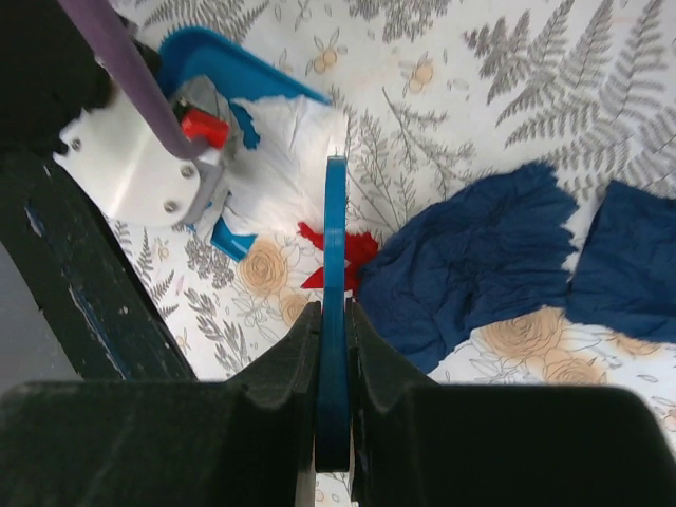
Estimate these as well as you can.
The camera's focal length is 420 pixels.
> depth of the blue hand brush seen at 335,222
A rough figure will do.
I'd say 14 cm.
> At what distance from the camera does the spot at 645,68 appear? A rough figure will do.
It's about 20 cm away.
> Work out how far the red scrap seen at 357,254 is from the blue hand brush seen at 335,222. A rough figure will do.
12 cm or so.
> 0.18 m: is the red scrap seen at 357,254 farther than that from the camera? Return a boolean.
true
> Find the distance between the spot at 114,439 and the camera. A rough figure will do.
Somewhere near 3 cm.
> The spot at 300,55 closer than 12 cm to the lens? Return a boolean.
false
